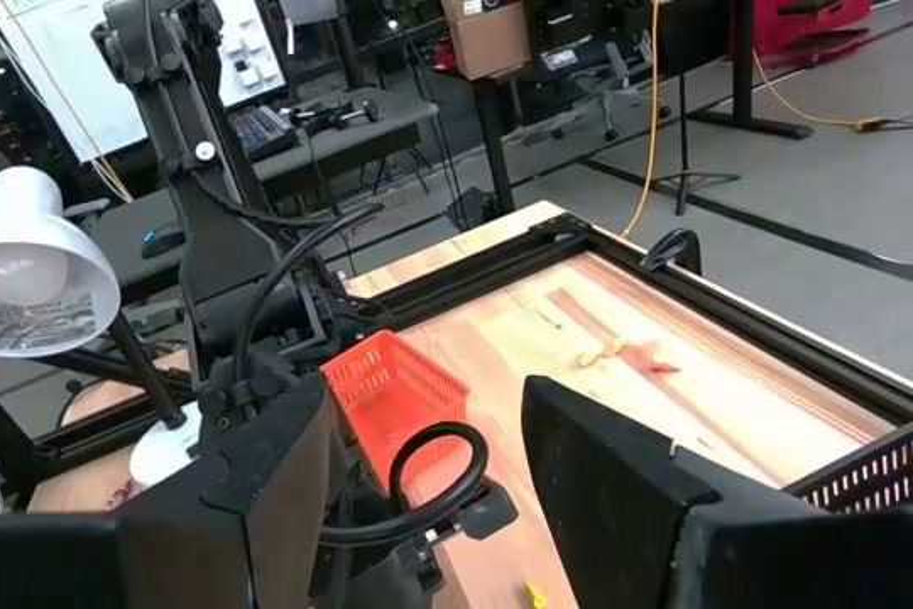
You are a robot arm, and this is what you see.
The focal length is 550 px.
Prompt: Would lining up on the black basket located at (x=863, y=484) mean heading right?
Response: yes

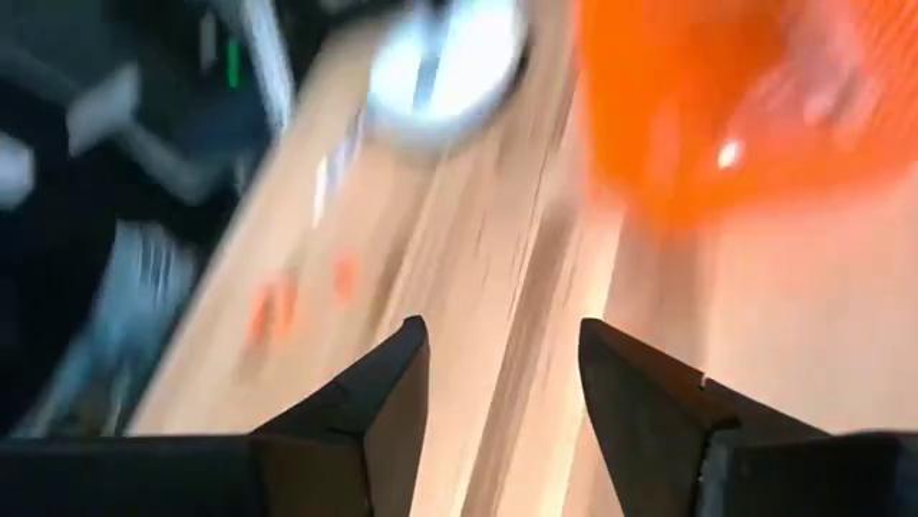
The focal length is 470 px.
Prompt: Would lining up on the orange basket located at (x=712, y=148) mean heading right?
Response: yes

